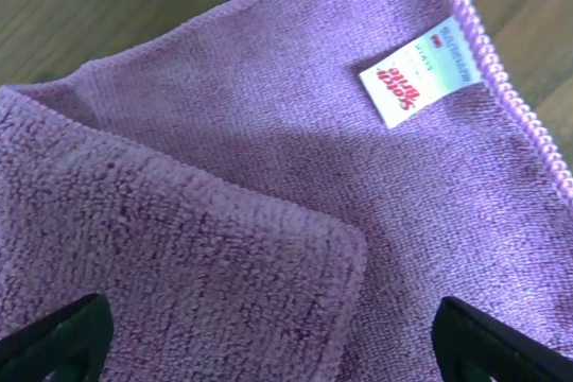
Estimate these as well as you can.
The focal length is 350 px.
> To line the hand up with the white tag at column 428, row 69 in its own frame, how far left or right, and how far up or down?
Right: 5.6 cm / up: 5.8 cm.
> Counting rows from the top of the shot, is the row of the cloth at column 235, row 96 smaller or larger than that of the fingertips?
Smaller.
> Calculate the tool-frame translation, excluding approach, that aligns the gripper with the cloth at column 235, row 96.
Left: 1.1 cm / up: 4.9 cm.
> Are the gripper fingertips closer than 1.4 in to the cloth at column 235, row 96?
No.
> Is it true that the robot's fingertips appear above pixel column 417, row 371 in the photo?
Yes.
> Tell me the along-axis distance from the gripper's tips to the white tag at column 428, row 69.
5.5 cm.
